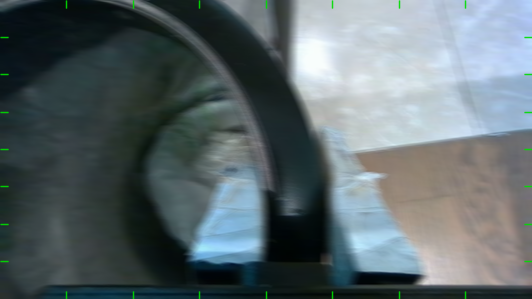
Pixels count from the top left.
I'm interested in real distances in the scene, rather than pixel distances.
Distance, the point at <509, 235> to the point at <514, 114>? 29.2 centimeters
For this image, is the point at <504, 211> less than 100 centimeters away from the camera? Yes
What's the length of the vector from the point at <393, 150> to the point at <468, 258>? 28.5 centimeters
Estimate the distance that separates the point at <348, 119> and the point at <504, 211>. 41.0 centimeters
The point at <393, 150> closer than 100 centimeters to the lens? Yes
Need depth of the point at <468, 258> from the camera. 58.9 centimeters
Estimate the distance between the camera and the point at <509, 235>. 59.6 centimeters
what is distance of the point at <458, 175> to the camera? 62.2 centimeters
